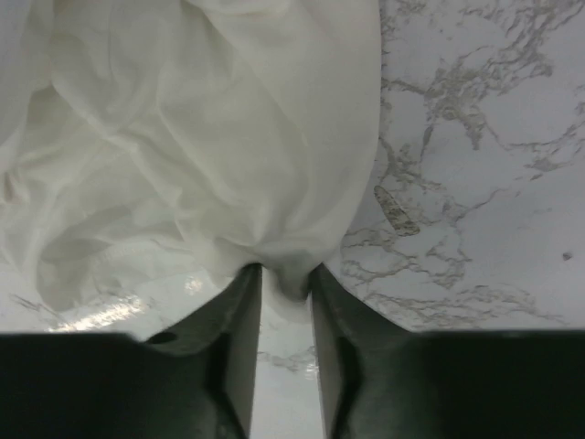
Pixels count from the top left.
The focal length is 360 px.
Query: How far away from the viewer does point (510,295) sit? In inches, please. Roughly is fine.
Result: 6 inches.
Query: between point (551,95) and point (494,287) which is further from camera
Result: Point (494,287).
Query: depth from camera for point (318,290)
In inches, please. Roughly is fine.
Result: 4 inches.
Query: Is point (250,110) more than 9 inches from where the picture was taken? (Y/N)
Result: N.
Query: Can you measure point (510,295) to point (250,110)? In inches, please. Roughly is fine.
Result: 5 inches.
